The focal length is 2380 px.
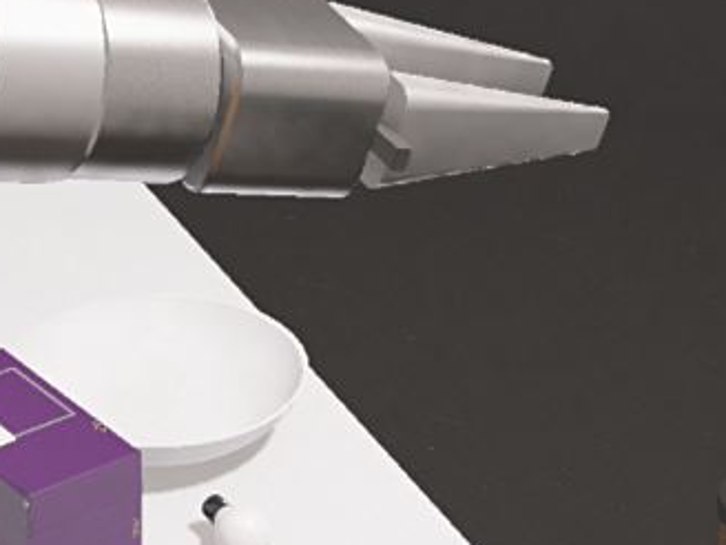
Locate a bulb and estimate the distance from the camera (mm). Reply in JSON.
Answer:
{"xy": [237, 530], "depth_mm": 1209}

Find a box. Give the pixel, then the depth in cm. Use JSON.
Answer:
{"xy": [21, 486], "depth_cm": 114.1}

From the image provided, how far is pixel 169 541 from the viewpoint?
1240 mm

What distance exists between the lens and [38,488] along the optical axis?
1.14 m

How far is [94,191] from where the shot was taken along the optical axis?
1592mm

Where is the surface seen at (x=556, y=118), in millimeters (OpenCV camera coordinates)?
(70, -56, 871)

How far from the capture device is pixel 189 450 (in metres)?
1.26

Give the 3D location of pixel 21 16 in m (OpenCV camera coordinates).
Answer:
(-0.107, -0.080, 0.741)

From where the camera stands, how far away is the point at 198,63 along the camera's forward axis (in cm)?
77.7

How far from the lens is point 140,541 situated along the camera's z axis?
1.20m

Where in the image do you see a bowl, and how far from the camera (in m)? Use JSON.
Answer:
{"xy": [171, 371], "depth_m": 1.379}

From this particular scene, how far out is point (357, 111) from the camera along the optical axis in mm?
808

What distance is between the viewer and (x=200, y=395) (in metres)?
1.36
